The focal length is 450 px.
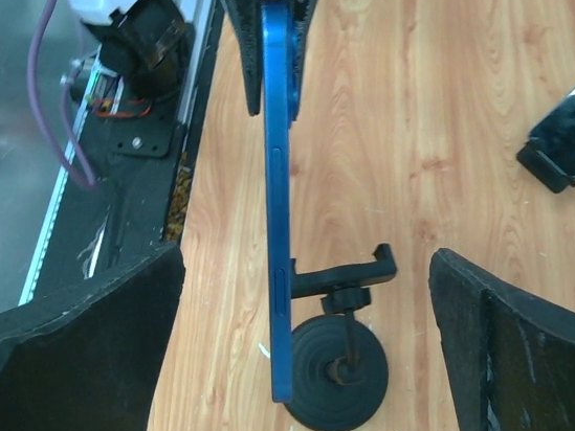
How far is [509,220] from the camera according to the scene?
20.06 inches

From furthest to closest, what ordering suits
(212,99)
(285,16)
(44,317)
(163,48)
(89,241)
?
(212,99), (89,241), (163,48), (285,16), (44,317)

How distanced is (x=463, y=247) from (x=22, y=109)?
1.799ft

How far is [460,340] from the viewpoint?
4.42 inches

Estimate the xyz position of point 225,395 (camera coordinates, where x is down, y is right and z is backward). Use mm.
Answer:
(178, -60, -454)

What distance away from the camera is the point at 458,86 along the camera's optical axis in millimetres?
571

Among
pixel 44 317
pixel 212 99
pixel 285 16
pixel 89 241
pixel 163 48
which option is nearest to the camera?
pixel 44 317

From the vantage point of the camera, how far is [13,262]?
498 mm

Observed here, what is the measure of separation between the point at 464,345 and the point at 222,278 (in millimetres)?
401

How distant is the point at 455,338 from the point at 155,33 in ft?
1.418

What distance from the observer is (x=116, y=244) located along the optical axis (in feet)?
1.655

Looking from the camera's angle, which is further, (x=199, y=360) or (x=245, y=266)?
(x=245, y=266)

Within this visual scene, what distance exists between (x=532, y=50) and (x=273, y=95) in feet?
1.964

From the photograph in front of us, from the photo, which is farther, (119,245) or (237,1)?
(119,245)

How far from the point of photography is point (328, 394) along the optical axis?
1.444ft

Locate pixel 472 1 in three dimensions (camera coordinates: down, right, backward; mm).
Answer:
(-310, 268, -619)

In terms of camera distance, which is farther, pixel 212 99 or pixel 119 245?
pixel 212 99

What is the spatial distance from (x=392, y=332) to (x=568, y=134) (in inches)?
11.17

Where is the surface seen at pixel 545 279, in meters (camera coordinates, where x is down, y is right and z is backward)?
(0.073, 0.290, -0.486)

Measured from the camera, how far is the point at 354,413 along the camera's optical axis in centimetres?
43.6

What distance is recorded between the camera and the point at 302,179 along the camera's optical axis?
530 millimetres

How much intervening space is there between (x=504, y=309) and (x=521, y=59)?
61.8cm

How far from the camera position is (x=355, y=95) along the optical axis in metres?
0.567
